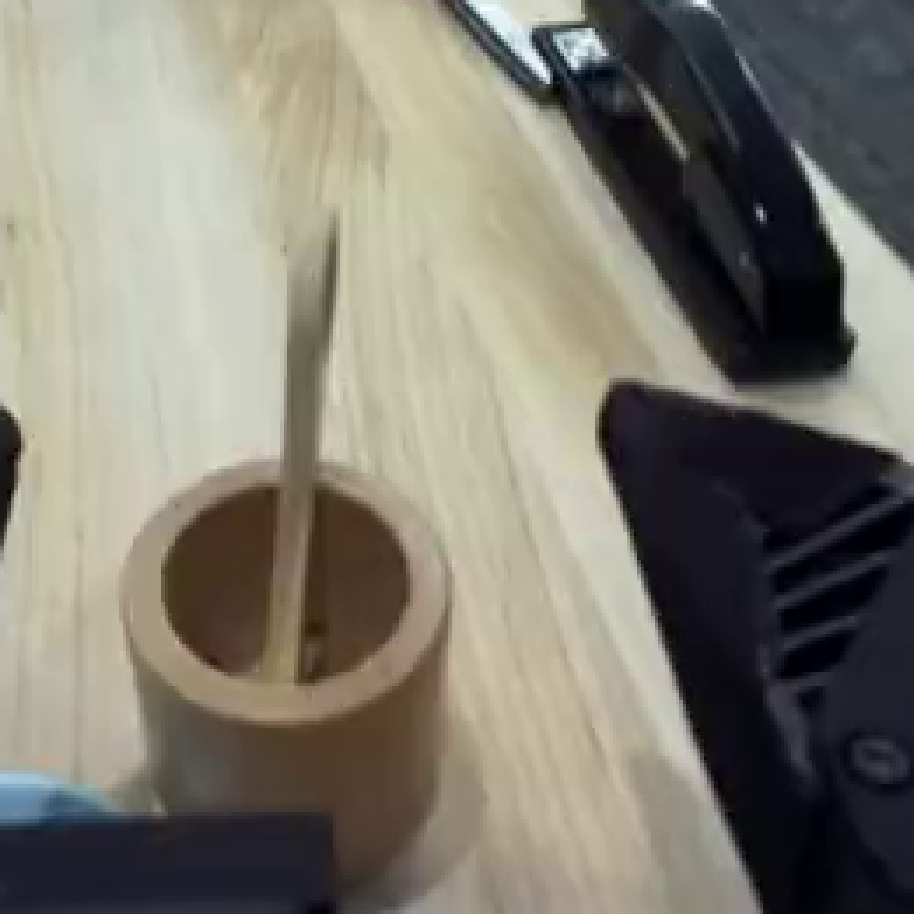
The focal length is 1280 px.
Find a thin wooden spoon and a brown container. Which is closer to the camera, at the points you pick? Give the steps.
Thin wooden spoon: at (306, 407), depth ≈ 22.9 cm
Brown container: at (323, 744), depth ≈ 20.7 cm
Compare the depths: 20.7 < 22.9
Closer to the camera: brown container
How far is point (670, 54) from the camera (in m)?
0.375
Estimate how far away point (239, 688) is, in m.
0.209
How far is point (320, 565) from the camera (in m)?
0.243
